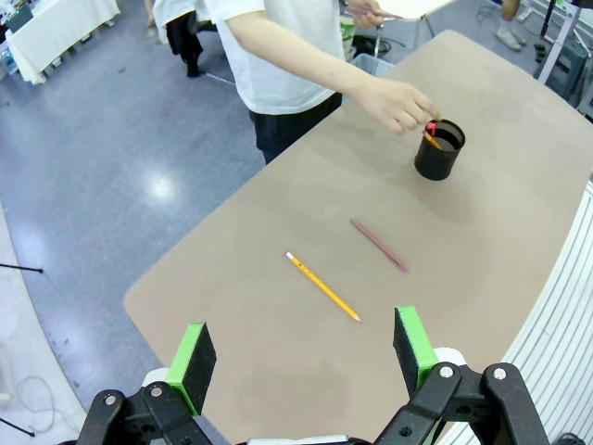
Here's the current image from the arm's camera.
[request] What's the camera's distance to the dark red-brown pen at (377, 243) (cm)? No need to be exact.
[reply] 61
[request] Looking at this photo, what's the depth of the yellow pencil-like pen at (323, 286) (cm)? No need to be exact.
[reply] 58
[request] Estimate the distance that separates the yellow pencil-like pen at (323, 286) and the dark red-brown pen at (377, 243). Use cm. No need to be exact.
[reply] 13
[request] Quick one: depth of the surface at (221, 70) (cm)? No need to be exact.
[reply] 225
